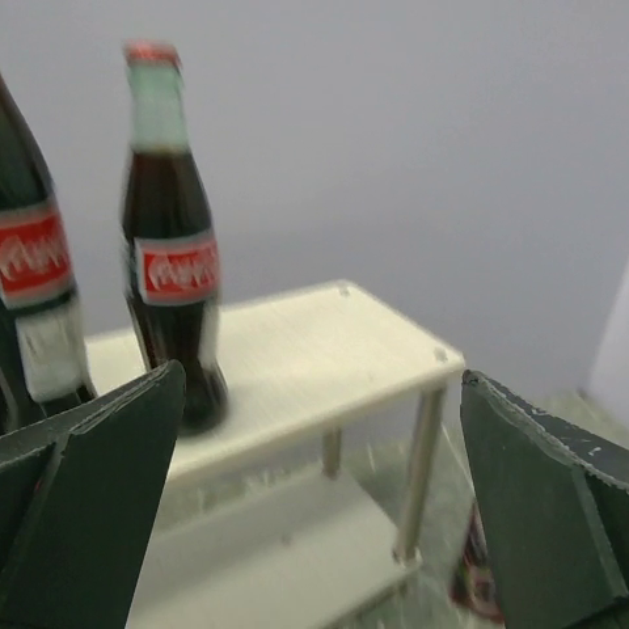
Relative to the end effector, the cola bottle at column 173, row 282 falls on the left.
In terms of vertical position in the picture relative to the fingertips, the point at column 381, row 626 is further down.
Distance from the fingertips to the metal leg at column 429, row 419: 377 mm.
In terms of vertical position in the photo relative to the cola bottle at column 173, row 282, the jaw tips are further down.
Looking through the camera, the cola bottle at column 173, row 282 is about 303 mm away.
